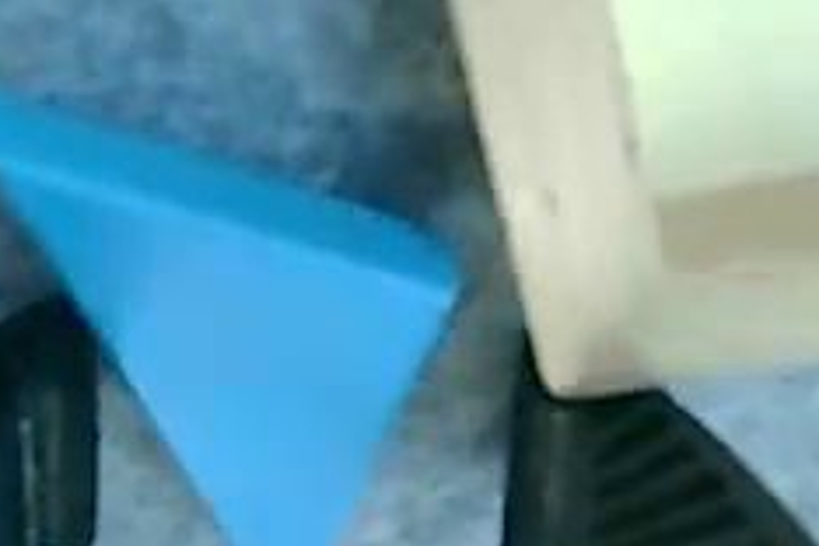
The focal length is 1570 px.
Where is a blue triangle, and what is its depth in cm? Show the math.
Pixel: (271, 313)
Endpoints: (118, 366), (362, 207)
Span in pixels = √((362 − 118)² + (366 − 207)²) = 291 px
Physical span ≈ 2.1 cm
Distance from the camera = focal length × physical span / span in pixels = 1570 × 2.1 / 291 = 11.3 cm
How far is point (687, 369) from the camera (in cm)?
10.6
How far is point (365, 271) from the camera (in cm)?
10.5
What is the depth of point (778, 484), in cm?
12.0
